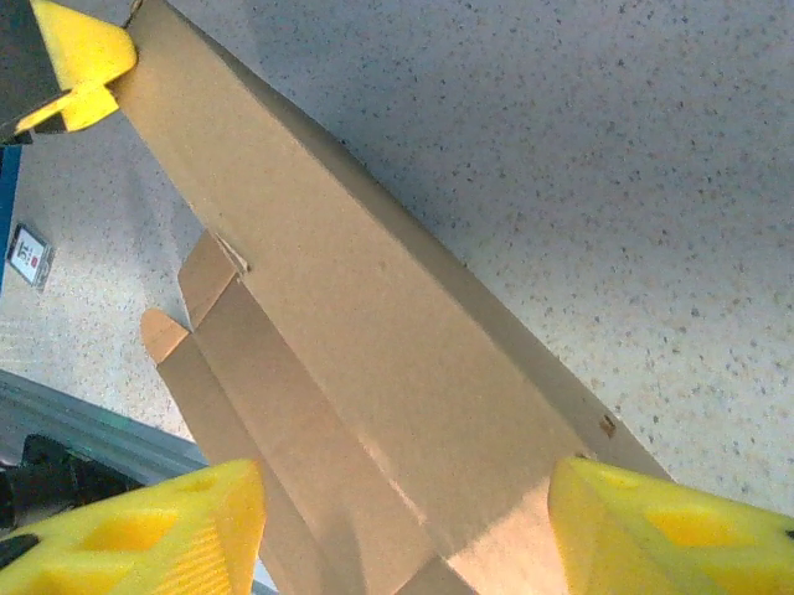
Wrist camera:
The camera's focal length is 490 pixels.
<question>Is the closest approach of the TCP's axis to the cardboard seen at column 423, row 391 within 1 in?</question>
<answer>Yep</answer>
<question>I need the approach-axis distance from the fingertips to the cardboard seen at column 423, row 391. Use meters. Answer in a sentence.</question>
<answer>The fingertips would come level with the cardboard seen at column 423, row 391 after a forward move of 0.043 m.</answer>
